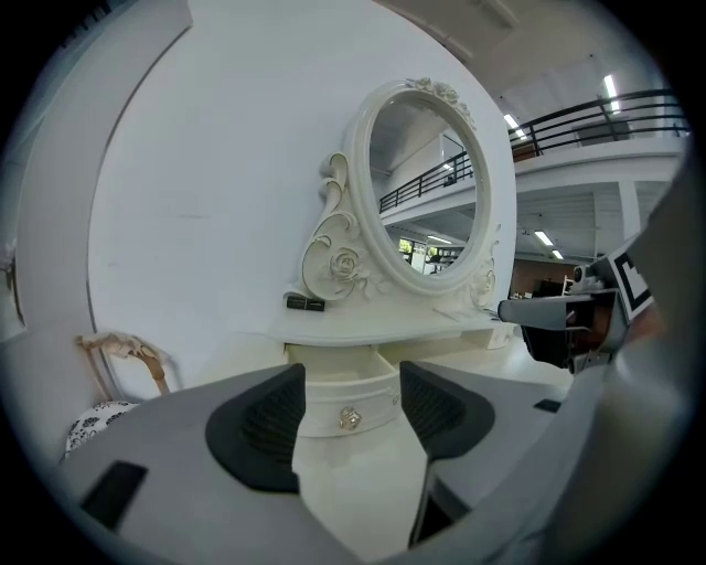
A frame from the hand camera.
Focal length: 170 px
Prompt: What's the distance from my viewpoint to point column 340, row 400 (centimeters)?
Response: About 14.5 cm

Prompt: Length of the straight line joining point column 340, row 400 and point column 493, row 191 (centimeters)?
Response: About 73.5 cm

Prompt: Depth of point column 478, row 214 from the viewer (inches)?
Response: About 18.8 in

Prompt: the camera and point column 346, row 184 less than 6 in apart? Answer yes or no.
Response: No

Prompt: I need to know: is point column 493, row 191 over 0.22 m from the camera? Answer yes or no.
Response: Yes

